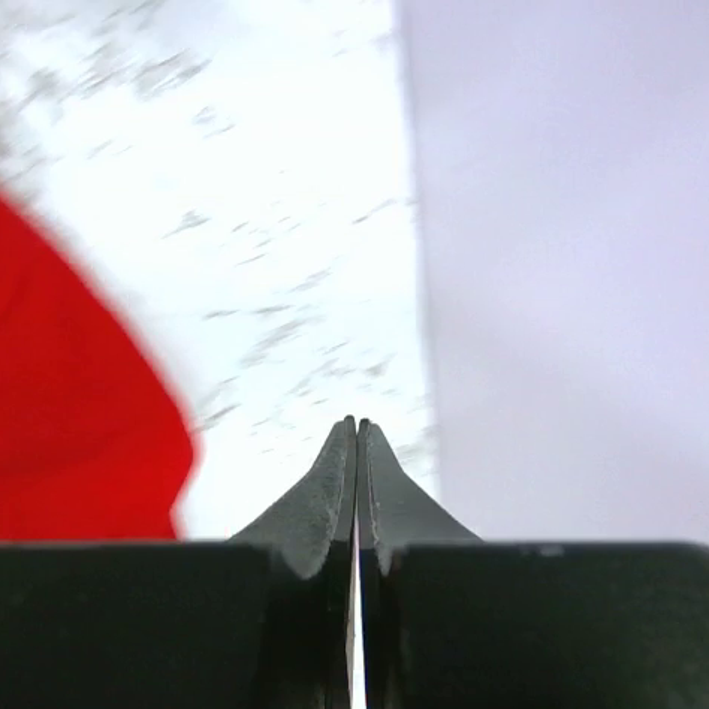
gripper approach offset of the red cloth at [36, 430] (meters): 0.116
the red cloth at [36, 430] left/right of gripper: left
